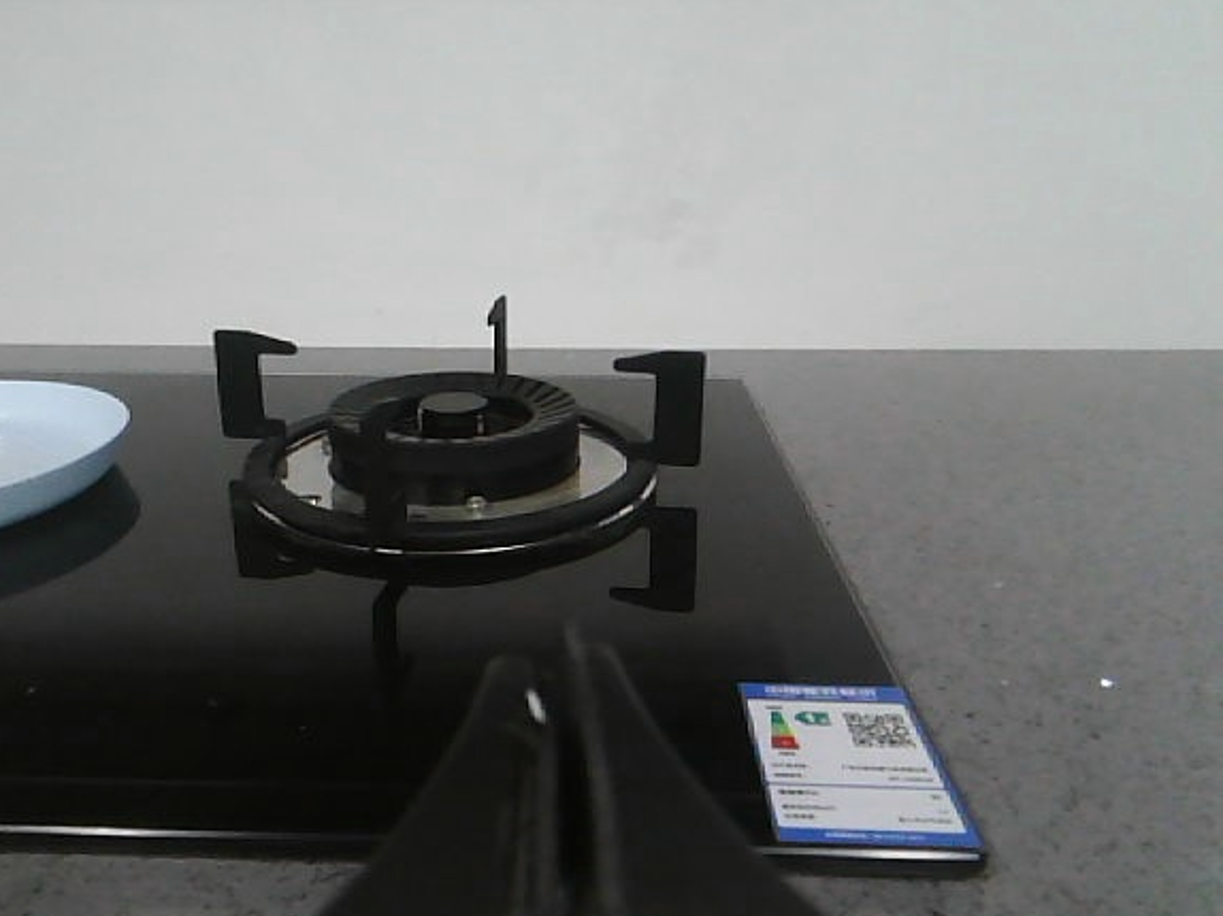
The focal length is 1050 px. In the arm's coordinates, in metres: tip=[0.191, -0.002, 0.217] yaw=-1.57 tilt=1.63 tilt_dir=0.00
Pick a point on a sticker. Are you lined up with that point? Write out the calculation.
Sticker: pixel (857, 765)
Spot straight below the gripper: below the picture
Gap right in the picture ≈ 0.073 m
Gap up in the picture ≈ 0.129 m
Picture right, in the arm's axes = (cos(yaw), sin(yaw)) = (cos(-1.57), sin(-1.57)) = (0.001, -1.000)
Picture up, in the arm's axes = (-sin(yaw), cos(yaw)) = (1.000, 0.001)
Move = gap right × picture right + gap up × picture up = 0.073 × (0.001, -1.000) + 0.129 × (1.000, 0.001) = (0.129, -0.073) m
Goal = tip + move = (0.191, -0.002) + (0.129, -0.073) = (0.320, -0.075) m
Distance to move = √(0.129² + (-0.073)²) = 0.148 m
Lined up (within 0.02 m)? 0.148 ≥ 0.02, so no
